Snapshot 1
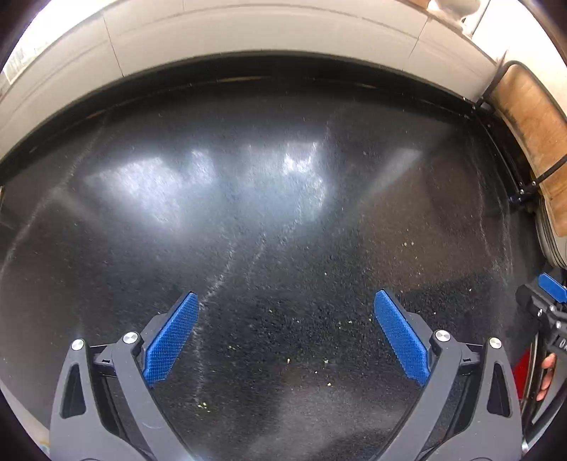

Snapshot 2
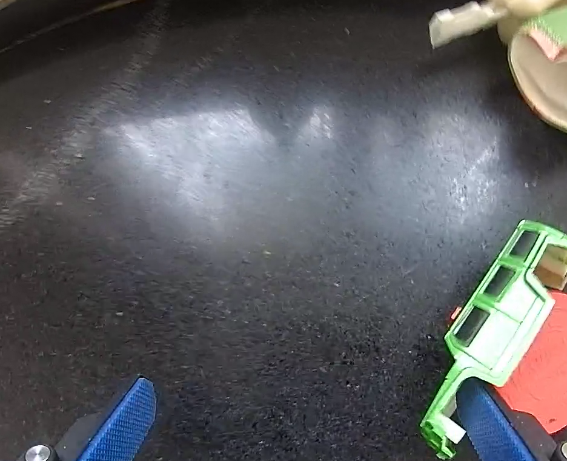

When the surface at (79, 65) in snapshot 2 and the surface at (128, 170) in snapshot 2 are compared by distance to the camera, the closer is the surface at (128, 170) in snapshot 2.
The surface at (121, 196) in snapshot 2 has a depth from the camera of 0.164 meters.
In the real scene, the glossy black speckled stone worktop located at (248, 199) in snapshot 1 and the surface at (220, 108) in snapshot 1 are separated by 0.141 meters, point to point.
